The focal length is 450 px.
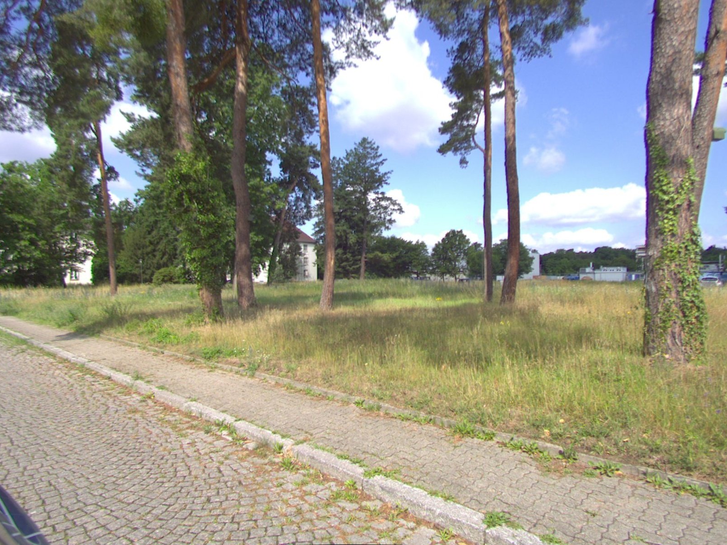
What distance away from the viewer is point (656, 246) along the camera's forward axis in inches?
218

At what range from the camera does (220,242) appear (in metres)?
12.1

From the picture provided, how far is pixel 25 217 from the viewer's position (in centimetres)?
5065

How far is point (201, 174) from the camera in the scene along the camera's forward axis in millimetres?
10904

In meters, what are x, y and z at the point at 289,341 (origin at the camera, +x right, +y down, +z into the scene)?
(-1.41, 1.27, 8.59)

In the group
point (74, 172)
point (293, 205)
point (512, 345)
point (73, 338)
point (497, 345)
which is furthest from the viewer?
point (293, 205)

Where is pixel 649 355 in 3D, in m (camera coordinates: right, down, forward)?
(3.46, 0.98, 5.58)

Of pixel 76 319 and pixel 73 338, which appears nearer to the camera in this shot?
pixel 73 338

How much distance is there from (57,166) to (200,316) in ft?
82.8

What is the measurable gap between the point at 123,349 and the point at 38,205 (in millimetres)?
60404

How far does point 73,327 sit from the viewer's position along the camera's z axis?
46.6ft

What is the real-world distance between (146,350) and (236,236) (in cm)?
932

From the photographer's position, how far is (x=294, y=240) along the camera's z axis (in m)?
57.8

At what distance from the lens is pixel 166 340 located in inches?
380

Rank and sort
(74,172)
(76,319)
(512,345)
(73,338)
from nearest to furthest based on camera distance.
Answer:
(512,345)
(73,338)
(76,319)
(74,172)

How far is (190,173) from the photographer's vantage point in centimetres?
1076

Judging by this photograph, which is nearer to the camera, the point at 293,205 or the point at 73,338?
the point at 73,338

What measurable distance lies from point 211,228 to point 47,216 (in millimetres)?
60694

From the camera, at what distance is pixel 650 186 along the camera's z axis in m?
5.55

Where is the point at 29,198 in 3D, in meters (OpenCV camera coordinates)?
(-38.80, -8.34, 51.88)

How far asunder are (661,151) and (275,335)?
6.76m

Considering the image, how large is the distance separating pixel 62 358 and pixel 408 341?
715cm

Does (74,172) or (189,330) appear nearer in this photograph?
(189,330)
